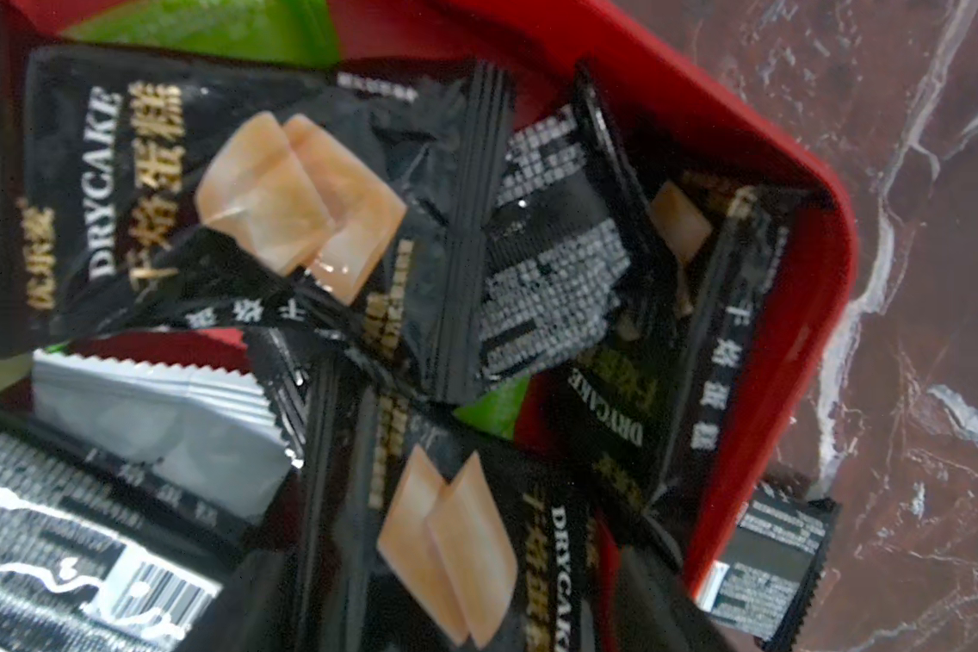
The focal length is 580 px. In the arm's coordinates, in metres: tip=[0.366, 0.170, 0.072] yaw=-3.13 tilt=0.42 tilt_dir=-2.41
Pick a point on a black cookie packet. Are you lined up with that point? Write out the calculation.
Black cookie packet: at (442, 574)
Where the gripper would land: (448, 573)
Gap right in the image ≈ -0.001 m
Gap up in the image ≈ 0.000 m
Image right, in the arm's axes = (cos(yaw), sin(yaw)) = (cos(-3.13), sin(-3.13)) = (-1.000, -0.012)
Image up, in the arm's axes = (-sin(yaw), cos(yaw)) = (0.012, -1.000)
Move = gap right × image right + gap up × image up = -0.001 × (-1.000, -0.012) + 0.000 × (0.012, -1.000) = (0.001, 0.000) m
New position = tip + move = (0.366, 0.170) + (0.001, 0.000) = (0.367, 0.170) m
Length of the move = √(0.001² + 0.000²) = 0.001 m
Lined up (within 0.02 m)? 0.001 < 0.02, so yes
